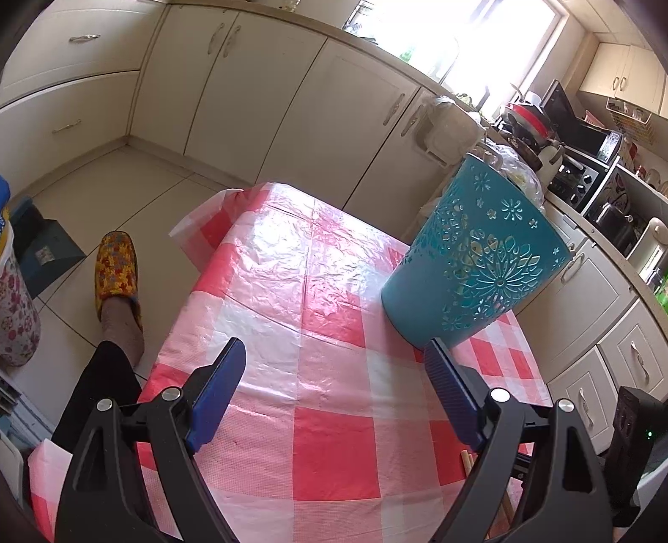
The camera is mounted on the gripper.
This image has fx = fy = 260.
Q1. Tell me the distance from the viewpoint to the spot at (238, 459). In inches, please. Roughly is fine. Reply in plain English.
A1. Relative to the camera, the spot at (238, 459) sits at a depth of 4 in.

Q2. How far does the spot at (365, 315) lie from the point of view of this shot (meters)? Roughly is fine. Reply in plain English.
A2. Measured from the camera, the spot at (365, 315) is 0.22 m away.

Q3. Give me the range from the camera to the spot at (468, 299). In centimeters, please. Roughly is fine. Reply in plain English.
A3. The spot at (468, 299) appears at a camera distance of 18 cm.

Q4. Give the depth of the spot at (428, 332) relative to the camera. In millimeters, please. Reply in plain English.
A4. The spot at (428, 332) lies at roughly 215 mm from the camera.

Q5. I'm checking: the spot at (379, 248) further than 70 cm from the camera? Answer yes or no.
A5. no

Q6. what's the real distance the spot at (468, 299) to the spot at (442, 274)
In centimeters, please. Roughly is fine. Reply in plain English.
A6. A straight line from the spot at (468, 299) to the spot at (442, 274) would be 3 cm long.

